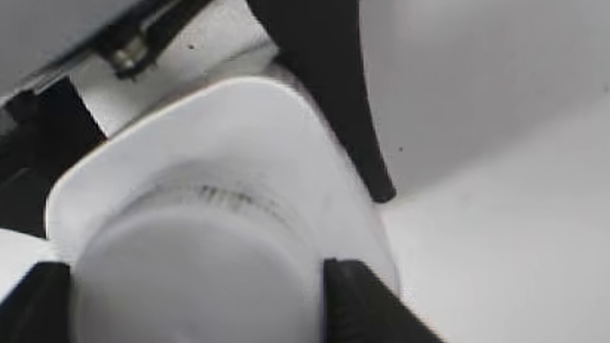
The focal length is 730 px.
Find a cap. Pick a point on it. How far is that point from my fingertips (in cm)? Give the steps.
Where the fingertips would meet: pixel (199, 317), depth: about 12.1 cm
Cap: pixel (193, 334), depth: about 9.8 cm
Forward = object depth - fingertip depth = 9.8 - 12.1 = -2.3 cm
Right of the fingertips: about -0.1 cm
Down from the fingertips: about -0.3 cm
Total distance = sqrt(forward^2 + right^2 + down^2) = sqrt((-2.3)^2 + (-0.1)^2 + (-0.3)^2) = 2.3 cm
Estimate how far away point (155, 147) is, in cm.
12.4
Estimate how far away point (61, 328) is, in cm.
10.7
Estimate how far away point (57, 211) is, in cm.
12.9
